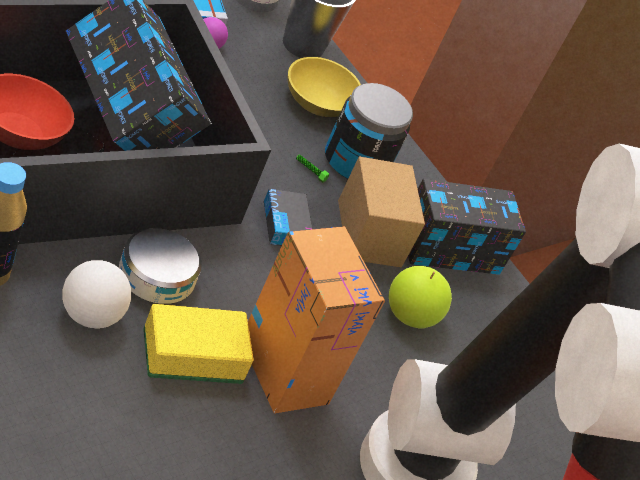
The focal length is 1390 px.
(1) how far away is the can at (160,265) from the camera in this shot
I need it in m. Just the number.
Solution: 1.47
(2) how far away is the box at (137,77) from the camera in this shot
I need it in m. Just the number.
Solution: 1.51
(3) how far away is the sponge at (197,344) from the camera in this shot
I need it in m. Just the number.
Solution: 1.41
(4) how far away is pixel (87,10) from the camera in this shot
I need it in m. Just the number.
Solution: 1.60
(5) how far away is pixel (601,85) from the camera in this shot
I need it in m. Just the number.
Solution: 2.74
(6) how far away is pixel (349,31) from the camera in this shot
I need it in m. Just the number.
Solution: 3.53
